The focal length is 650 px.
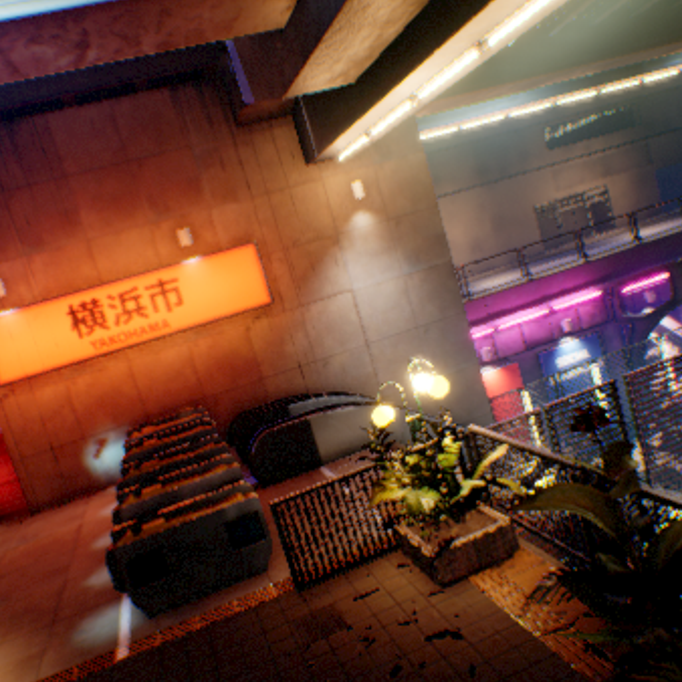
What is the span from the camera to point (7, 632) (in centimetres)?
909

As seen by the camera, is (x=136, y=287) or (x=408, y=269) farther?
(x=408, y=269)

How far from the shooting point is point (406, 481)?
735 cm

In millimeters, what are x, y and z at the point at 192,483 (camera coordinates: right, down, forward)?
(-2370, 2271, 10166)

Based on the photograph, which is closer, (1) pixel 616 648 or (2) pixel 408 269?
(1) pixel 616 648

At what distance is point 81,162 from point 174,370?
212 inches

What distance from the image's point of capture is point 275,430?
12259 mm

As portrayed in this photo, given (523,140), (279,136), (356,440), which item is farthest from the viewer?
(523,140)

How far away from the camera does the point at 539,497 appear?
429 cm

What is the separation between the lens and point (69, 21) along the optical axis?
824 centimetres

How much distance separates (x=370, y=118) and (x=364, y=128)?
2.95ft

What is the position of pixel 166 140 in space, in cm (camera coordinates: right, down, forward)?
(-426, -486, 1563)

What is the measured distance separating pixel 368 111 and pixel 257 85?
262 centimetres

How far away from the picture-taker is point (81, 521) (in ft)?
43.8

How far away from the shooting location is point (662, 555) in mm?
4223

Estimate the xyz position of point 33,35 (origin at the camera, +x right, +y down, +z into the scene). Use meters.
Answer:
(-4.00, -3.96, 8.32)

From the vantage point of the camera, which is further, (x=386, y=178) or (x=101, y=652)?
(x=386, y=178)

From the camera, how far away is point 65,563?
36.6ft

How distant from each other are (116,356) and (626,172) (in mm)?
44861

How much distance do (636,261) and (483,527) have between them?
20.6 m

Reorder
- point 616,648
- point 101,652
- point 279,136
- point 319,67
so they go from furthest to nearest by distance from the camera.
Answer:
point 279,136 → point 319,67 → point 101,652 → point 616,648

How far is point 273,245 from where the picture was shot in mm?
16510

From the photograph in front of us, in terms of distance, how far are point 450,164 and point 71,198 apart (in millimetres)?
34119
